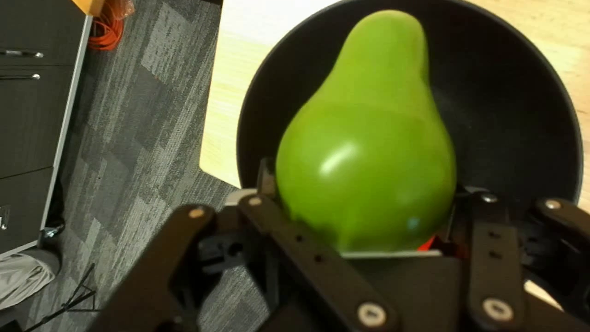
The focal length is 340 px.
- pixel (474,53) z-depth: 173 millimeters
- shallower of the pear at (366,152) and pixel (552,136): the pear at (366,152)
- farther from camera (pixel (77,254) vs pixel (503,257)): pixel (77,254)
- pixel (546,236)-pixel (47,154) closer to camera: pixel (546,236)
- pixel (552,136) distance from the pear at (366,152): 106 millimeters
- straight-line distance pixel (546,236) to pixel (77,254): 2278 millimeters
